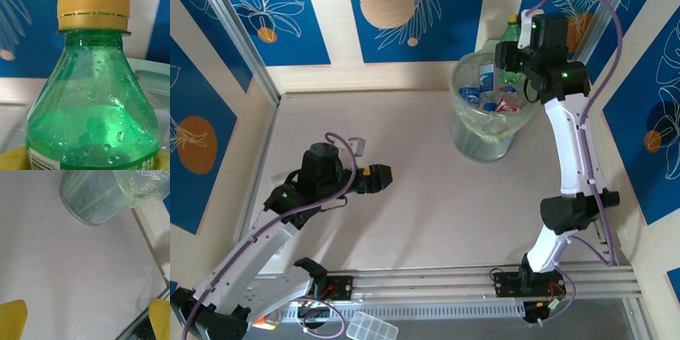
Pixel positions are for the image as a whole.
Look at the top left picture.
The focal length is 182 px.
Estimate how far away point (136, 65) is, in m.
0.379
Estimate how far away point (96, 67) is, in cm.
7.0
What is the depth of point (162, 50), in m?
0.408
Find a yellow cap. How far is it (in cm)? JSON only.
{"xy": [94, 4], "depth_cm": 6.7}
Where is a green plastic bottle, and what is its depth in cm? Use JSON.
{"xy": [93, 119], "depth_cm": 6.4}
